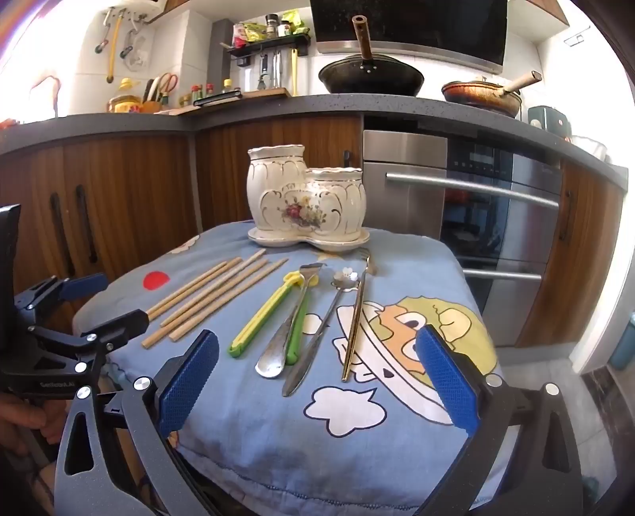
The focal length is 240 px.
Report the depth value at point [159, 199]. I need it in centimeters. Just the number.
50.6
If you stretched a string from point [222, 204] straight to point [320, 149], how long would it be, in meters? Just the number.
0.313
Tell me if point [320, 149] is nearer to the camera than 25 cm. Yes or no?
no
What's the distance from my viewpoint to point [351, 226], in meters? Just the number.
0.325
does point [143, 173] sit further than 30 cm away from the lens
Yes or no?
yes
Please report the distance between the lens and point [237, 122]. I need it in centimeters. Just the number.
52.5
